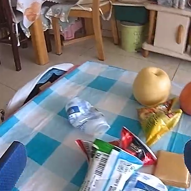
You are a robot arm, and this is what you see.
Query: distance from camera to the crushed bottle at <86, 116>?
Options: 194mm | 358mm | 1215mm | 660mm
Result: 358mm
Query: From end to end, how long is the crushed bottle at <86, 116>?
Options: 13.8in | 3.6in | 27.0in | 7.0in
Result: 3.6in
